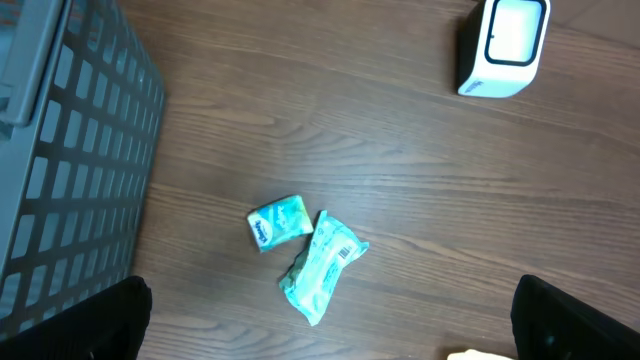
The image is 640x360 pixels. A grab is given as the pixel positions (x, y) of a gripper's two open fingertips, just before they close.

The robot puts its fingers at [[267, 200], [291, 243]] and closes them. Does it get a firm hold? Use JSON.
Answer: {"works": true}

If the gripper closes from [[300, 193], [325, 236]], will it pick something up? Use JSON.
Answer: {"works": false, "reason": "slips"}

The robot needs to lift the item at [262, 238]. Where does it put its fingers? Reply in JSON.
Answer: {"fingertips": [[270, 196], [290, 246]]}

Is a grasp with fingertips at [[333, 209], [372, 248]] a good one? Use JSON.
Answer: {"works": false, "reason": "slips"}

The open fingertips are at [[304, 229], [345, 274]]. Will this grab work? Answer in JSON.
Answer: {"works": false, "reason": "blocked"}

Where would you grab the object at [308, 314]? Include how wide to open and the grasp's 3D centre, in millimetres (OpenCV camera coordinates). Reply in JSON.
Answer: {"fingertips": [[295, 248], [342, 281]], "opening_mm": 79, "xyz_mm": [-4, 113, 438]}

